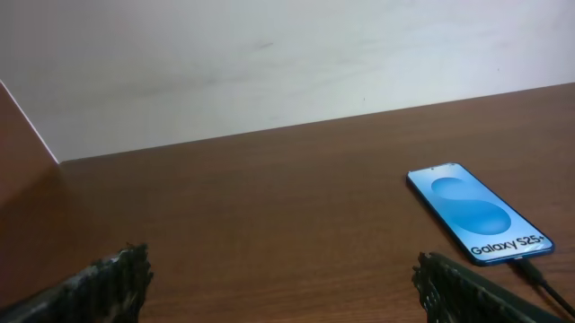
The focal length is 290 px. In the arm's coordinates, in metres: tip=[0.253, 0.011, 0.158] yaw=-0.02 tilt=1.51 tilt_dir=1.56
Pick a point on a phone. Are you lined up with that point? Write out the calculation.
Phone: at (498, 238)
Where the gripper would land if lowered straight down: below the picture
Offset right in the picture ≈ 0.181 m
Offset up in the picture ≈ 0.146 m
Picture right, in the arm's axes = (cos(yaw), sin(yaw)) = (cos(-0.02), sin(-0.02)) = (1.000, -0.020)
Picture up, in the arm's axes = (-sin(yaw), cos(yaw)) = (0.020, 1.000)
Move = offset right × picture right + offset up × picture up = 0.181 × (1.000, -0.020) + 0.146 × (0.020, 1.000) = (0.184, 0.142) m
Target = tip + move = (0.253, 0.011) + (0.184, 0.142) = (0.437, 0.153) m
Length of the move = √(0.184² + 0.142²) = 0.232 m
Lined up (within 0.02 m)? 0.232 ≥ 0.02, so no
